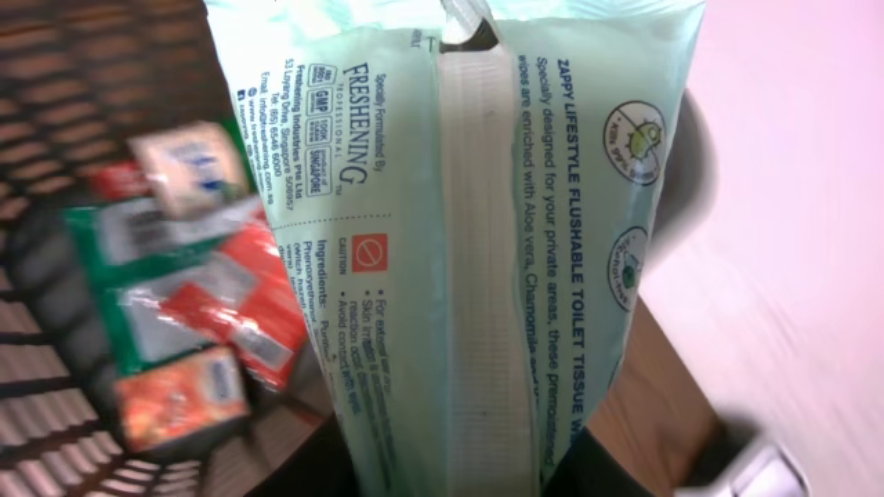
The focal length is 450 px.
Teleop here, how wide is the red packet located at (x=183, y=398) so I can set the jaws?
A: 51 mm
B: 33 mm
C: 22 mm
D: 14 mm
A
